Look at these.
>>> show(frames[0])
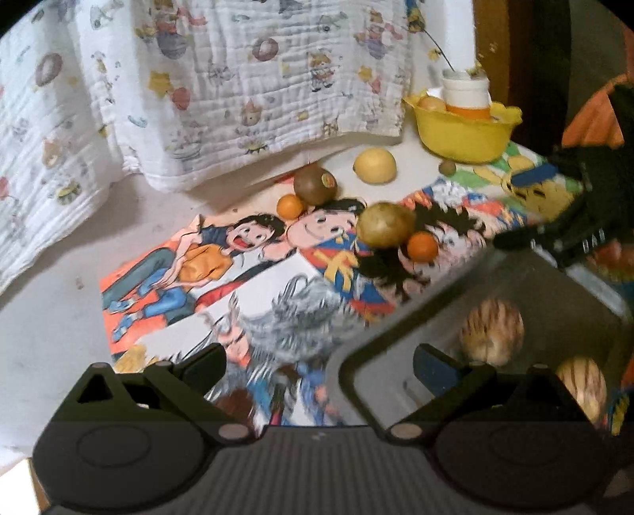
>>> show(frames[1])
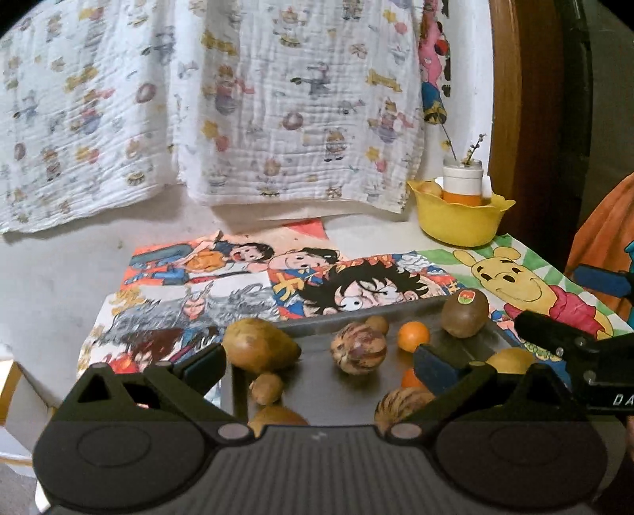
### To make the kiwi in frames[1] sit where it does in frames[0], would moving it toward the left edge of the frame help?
yes

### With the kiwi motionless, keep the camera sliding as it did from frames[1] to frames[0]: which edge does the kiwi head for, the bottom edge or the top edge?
the top edge

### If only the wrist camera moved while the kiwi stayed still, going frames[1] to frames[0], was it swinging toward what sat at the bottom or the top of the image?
the bottom

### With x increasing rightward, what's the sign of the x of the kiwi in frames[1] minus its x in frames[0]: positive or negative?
positive

